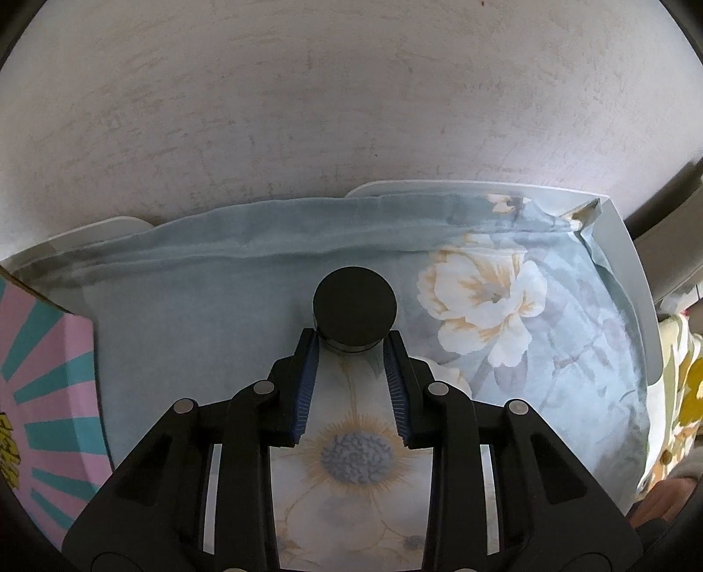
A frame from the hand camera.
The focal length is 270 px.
<question>How far is the black lid @ (354,310) to point (200,228)? No need to be exact.</question>
<answer>Straight-line distance, the black lid @ (354,310) to point (200,228): 4 inches.</answer>
<question>how much further is point (291,212) than point (362,297) from the cam
No need to be exact.</question>
<answer>How much farther point (291,212) is than point (362,297) from the camera: 1 inch.</answer>
<question>How far off is point (303,273) from whoever took this picture? No need to be exact.</question>
<answer>Looking through the camera, point (303,273) is about 5 inches away.</answer>
